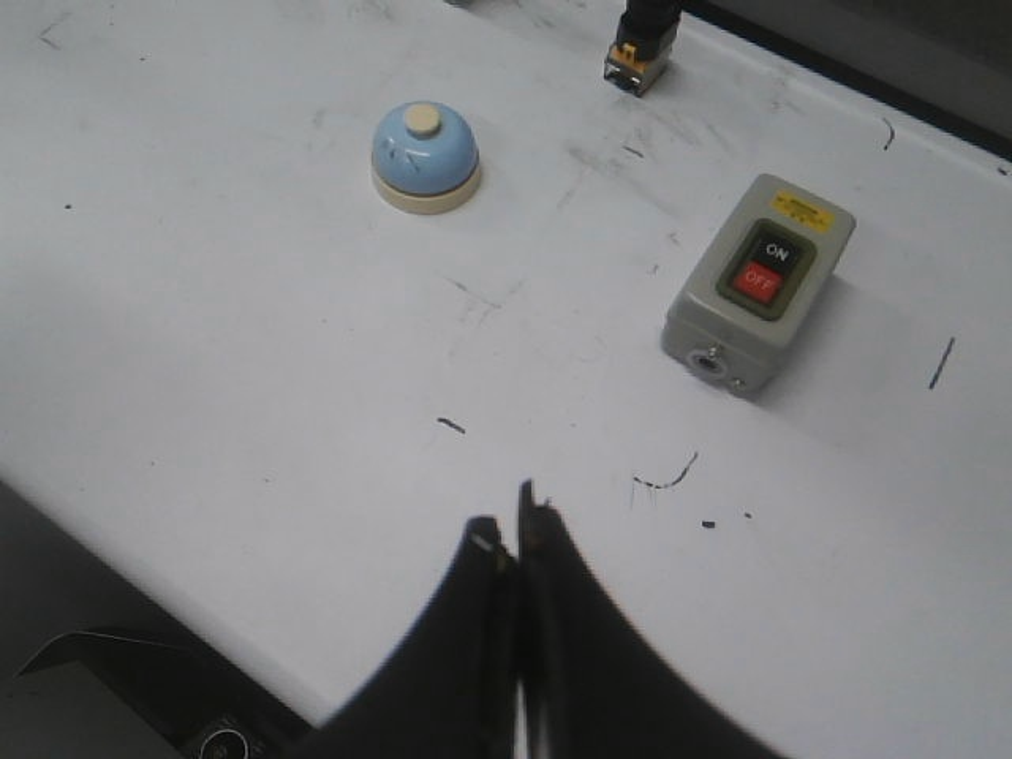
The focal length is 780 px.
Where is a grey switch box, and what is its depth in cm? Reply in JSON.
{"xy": [739, 312], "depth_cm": 36.2}
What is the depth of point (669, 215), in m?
0.453
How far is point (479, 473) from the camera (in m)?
0.372
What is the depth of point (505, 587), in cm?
9.1
